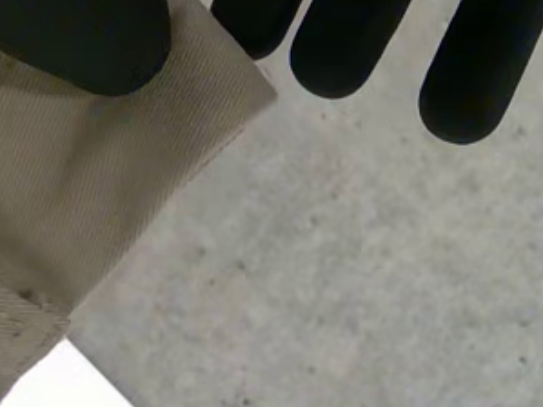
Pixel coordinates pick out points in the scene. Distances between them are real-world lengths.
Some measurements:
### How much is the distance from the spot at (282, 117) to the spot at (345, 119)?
0.056 metres.

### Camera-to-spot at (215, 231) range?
0.649 metres.

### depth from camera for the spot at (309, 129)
0.619 metres.

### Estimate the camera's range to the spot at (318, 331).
0.625 metres.

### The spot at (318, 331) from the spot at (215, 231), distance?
0.125 metres.

